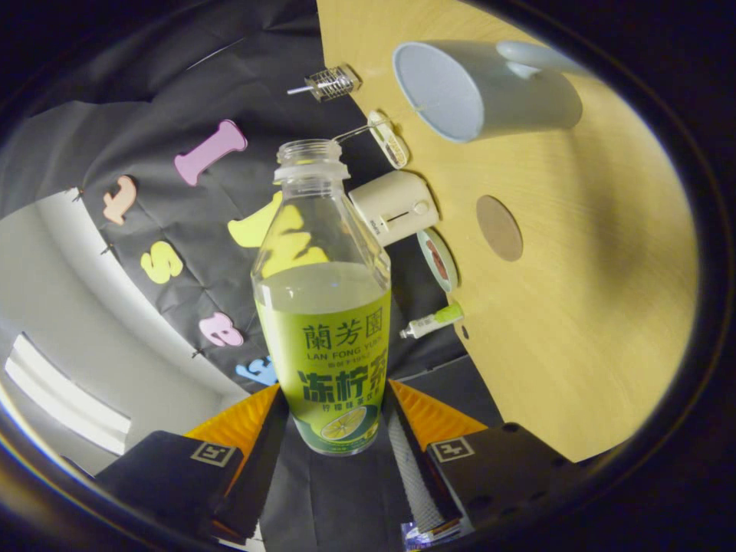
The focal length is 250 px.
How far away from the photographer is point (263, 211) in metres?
0.754

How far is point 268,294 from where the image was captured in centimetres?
8.2

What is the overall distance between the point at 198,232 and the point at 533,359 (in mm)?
1105

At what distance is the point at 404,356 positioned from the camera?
1.101m

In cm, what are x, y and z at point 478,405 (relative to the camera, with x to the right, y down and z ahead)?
(49.8, 61.9, 83.5)

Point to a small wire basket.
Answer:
(331,82)

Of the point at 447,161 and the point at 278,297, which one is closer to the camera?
the point at 278,297

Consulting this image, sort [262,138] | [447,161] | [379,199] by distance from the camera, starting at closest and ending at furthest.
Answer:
[447,161] < [379,199] < [262,138]

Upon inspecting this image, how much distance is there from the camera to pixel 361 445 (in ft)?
0.372

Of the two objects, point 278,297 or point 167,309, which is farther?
point 167,309

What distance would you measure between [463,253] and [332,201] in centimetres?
48.6

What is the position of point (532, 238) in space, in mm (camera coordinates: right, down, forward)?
(197, -52, 241)

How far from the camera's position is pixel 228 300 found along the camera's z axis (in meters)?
0.950

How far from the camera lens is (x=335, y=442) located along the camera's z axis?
0.105 meters

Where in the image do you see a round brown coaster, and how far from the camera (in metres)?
(500,228), 0.314 metres

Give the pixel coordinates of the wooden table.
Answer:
(590,322)

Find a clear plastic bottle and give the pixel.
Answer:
(324, 307)

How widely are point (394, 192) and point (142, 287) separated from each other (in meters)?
1.312

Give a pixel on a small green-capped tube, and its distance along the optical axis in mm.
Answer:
(432, 322), 694 mm

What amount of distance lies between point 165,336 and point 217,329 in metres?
0.480

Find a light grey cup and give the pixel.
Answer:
(482, 88)

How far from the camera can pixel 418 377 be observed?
106.6 centimetres

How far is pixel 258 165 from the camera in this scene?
66.4 cm
